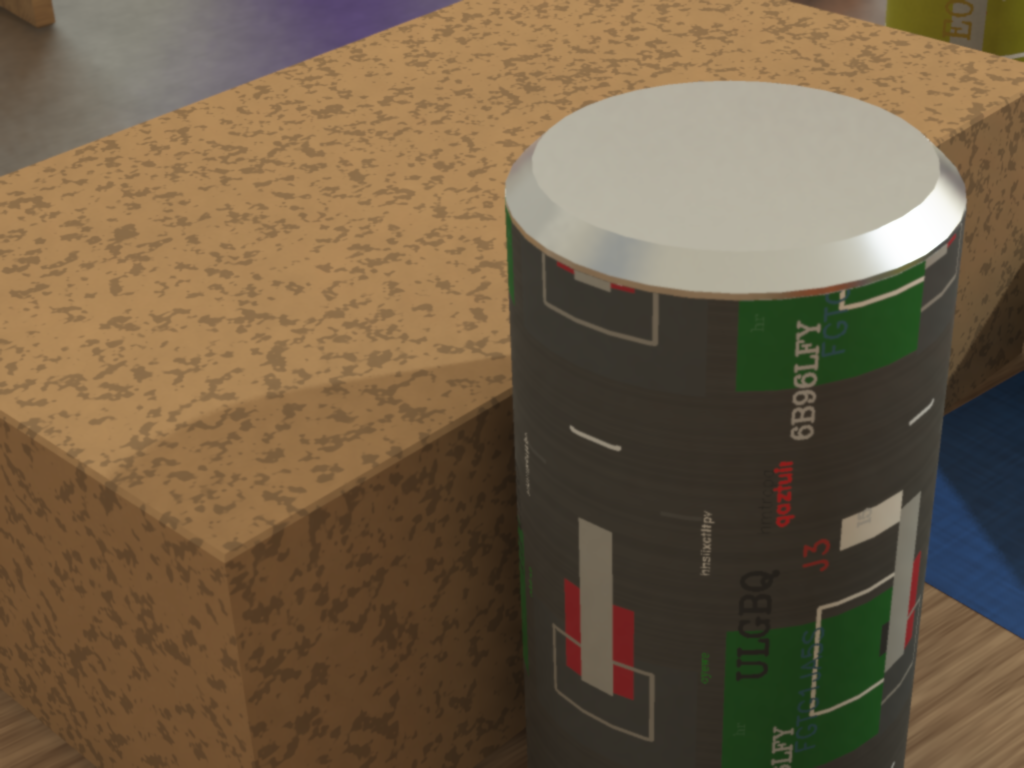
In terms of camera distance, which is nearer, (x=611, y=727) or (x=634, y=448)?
(x=634, y=448)

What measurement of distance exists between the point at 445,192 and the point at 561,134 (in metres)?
0.095

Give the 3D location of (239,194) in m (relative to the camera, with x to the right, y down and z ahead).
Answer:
(-0.055, -0.038, 0.357)

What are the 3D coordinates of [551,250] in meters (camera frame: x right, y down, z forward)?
(0.005, -0.018, 0.239)

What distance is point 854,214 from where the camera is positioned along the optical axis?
0.775 feet

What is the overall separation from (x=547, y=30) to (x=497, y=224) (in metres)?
0.105

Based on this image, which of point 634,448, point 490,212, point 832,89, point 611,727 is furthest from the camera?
point 832,89

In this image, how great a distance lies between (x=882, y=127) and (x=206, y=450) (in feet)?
0.378

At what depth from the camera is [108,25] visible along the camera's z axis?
8.501 ft

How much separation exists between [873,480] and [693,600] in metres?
0.031

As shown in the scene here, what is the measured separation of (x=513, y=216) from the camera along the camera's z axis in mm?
248

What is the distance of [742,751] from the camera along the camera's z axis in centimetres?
26.9

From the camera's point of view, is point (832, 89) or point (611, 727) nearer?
point (611, 727)

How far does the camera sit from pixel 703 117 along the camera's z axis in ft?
0.871

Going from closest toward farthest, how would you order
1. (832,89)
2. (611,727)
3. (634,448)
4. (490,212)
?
(634,448), (611,727), (490,212), (832,89)

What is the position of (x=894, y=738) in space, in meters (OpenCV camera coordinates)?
(0.062, 0.058, 0.286)

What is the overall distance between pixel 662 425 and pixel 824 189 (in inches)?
1.56

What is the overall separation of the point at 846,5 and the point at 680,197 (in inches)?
95.12

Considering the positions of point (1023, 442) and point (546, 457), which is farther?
point (1023, 442)

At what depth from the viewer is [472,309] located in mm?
313

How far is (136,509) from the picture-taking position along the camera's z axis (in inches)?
10.53

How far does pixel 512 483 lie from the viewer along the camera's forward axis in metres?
0.299

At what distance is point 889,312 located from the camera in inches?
9.23
